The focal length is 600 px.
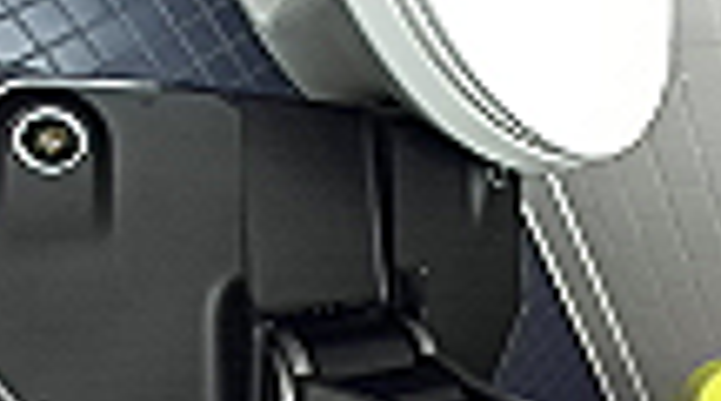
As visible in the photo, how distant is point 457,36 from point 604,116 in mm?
220

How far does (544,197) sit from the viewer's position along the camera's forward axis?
3.921 feet

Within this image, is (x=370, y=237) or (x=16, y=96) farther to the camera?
(x=370, y=237)

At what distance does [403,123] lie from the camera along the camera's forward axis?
0.753m

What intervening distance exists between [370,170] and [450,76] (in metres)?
0.212

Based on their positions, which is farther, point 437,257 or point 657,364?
point 657,364

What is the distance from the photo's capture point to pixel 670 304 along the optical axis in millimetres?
1048

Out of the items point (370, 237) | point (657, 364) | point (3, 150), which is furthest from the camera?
point (657, 364)

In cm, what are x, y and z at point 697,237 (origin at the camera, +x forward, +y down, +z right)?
(91.0, 5.8, 54.4)

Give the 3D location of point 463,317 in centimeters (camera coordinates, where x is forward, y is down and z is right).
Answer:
(79.2, 15.8, 14.1)

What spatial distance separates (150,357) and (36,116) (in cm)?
24.1

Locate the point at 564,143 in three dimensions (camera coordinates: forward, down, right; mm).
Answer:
(629, -61, 220)

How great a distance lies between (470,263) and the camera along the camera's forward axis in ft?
2.618

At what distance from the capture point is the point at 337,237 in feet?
2.438

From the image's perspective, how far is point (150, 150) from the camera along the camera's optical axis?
607 mm

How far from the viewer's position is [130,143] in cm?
59.8

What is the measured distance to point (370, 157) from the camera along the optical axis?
2.552 feet

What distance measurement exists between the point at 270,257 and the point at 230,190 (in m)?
0.102

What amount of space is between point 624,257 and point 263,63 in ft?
2.392

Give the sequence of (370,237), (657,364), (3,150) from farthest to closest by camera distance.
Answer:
(657,364) > (370,237) > (3,150)

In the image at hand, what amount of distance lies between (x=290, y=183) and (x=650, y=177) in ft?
1.901

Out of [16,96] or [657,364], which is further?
[657,364]

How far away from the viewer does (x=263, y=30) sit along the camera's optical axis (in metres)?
0.918
